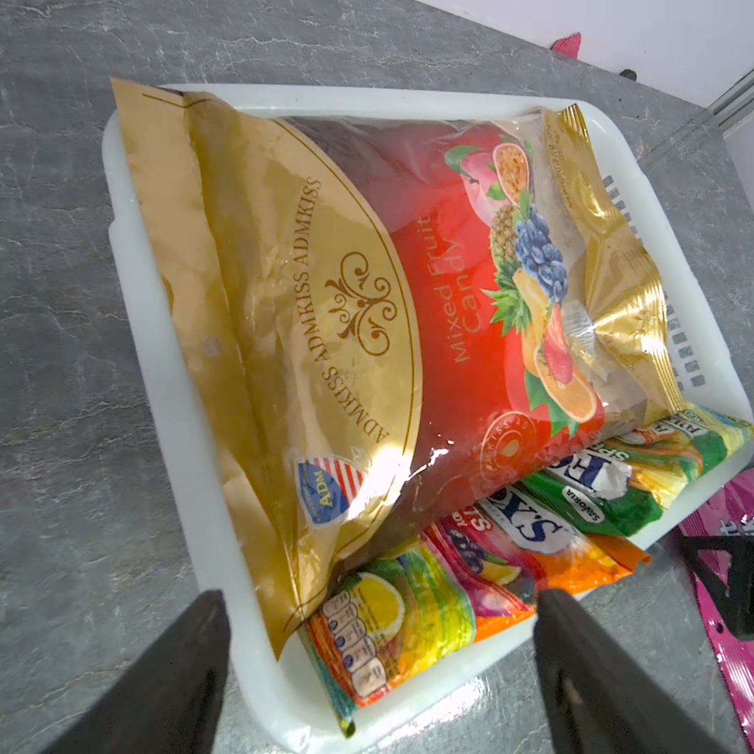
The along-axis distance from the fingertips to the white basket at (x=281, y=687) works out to 2.1 cm.
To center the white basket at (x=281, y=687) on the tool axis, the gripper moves 3.3 cm to the left and 6.8 cm down.
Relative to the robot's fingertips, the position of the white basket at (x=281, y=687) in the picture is lower.
